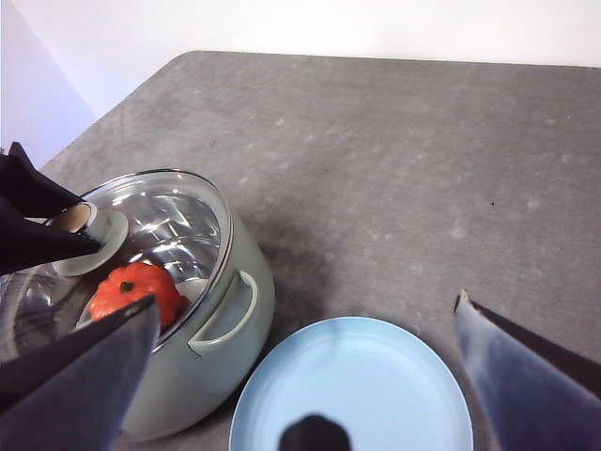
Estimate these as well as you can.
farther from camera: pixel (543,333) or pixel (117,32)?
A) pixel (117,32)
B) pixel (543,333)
A) pixel (117,32)
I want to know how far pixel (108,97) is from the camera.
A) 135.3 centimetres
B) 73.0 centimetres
A) 135.3 centimetres
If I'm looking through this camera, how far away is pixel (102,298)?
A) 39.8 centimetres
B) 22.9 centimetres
A) 39.8 centimetres
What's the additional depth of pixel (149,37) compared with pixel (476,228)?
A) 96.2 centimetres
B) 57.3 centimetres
B) 57.3 centimetres
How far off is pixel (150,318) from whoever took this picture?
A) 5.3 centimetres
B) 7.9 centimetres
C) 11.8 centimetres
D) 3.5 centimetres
C) 11.8 centimetres
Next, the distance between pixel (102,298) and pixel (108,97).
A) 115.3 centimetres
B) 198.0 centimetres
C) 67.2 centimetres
A) 115.3 centimetres
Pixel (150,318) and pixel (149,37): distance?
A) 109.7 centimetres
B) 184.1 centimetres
A) 109.7 centimetres
